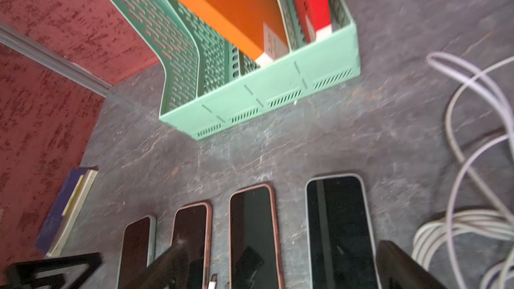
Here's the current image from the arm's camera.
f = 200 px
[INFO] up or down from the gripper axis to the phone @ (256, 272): Down
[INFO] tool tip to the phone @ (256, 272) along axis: 9.8cm
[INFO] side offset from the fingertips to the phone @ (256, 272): Left by 3.1cm
